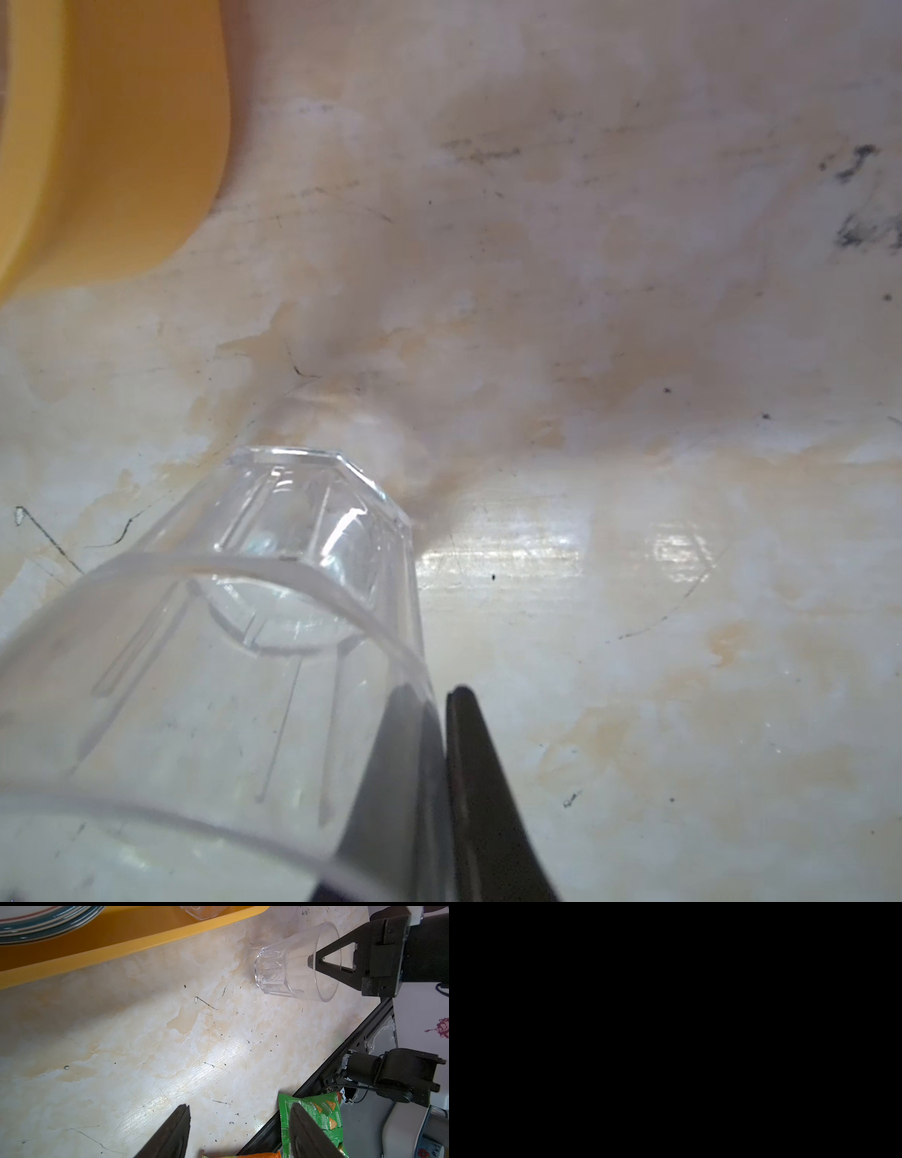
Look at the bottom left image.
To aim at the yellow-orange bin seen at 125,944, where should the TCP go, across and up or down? Left by 7.9 cm / up by 7.9 cm
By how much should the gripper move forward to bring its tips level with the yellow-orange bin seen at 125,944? 6.9 cm
